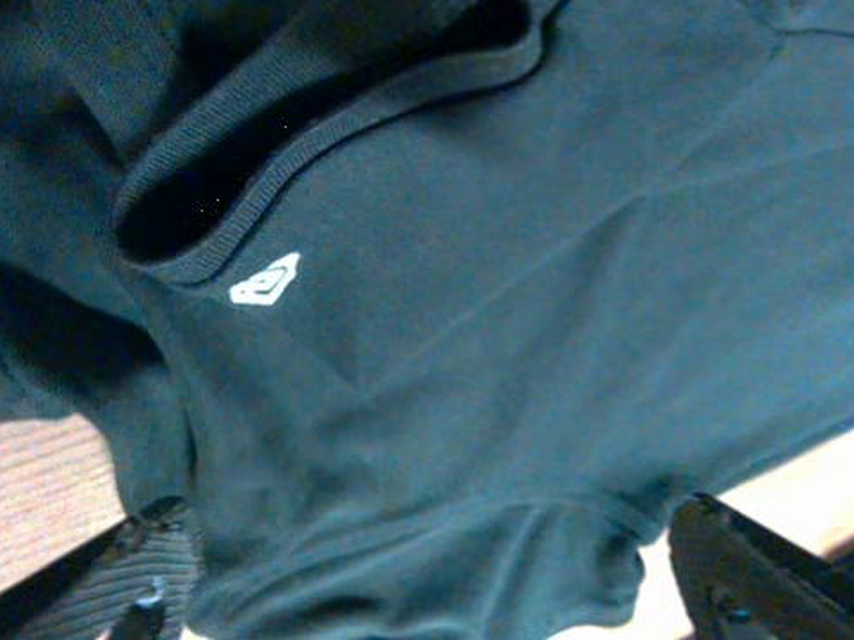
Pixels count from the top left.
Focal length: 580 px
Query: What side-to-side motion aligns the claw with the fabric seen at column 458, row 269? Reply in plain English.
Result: Laterally, the fabric seen at column 458, row 269 lies away from the gripper tips by 0.007 m to the right.
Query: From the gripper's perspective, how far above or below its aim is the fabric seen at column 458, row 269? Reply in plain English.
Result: According to the wrist camera, the fabric seen at column 458, row 269 sits relative to the claw's center line at 0.009 m up.
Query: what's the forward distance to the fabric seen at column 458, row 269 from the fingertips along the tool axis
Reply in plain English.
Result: To be level with the fabric seen at column 458, row 269, the gripper must still advance 0.094 m.
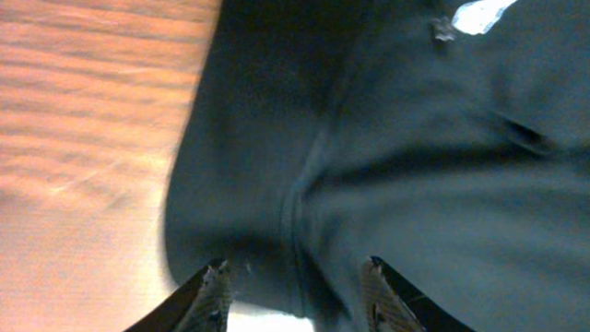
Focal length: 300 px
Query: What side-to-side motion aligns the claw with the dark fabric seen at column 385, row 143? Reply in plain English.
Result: Laterally, the dark fabric seen at column 385, row 143 lies away from the gripper tips by 0.050 m to the right.
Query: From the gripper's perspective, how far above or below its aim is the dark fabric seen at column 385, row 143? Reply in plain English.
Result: According to the wrist camera, the dark fabric seen at column 385, row 143 sits relative to the claw's center line at 0.010 m up.
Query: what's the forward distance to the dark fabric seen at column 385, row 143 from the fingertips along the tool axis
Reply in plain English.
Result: To be level with the dark fabric seen at column 385, row 143, the gripper must still advance 0.085 m.
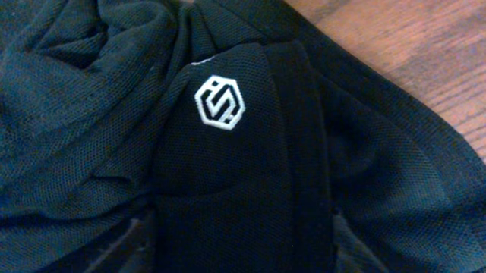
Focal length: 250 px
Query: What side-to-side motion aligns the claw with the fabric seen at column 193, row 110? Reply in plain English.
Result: Laterally, the fabric lies away from the gripper tips by 0.017 m to the left.
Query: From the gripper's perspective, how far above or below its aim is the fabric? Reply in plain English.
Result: According to the wrist camera, the fabric sits relative to the claw's center line at 0.043 m up.
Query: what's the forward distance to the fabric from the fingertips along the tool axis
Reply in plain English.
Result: To be level with the fabric, the gripper must still advance 0.011 m.
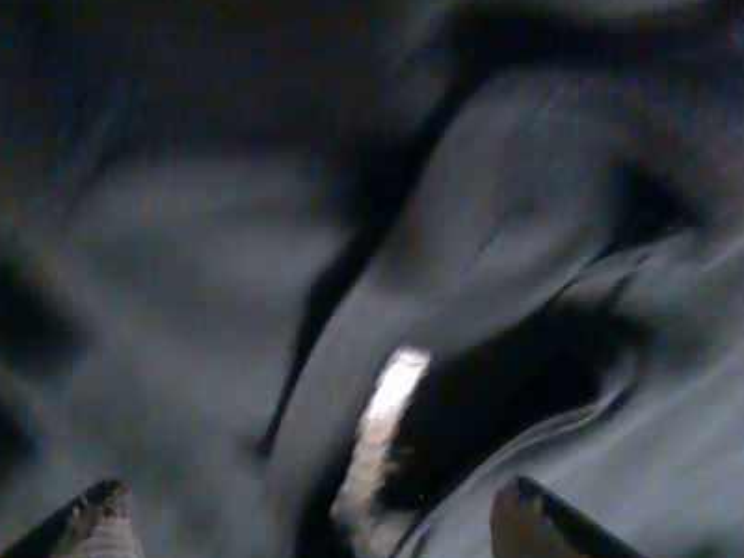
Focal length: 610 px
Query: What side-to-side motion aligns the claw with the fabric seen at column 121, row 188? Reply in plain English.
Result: Laterally, the fabric seen at column 121, row 188 lies away from the gripper tips by 0.034 m to the left.
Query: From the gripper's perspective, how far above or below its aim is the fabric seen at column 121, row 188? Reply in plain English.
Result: According to the wrist camera, the fabric seen at column 121, row 188 sits relative to the claw's center line at 0.042 m up.
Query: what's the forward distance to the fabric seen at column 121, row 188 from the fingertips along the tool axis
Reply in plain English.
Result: To be level with the fabric seen at column 121, row 188, the gripper must still advance 0.035 m.
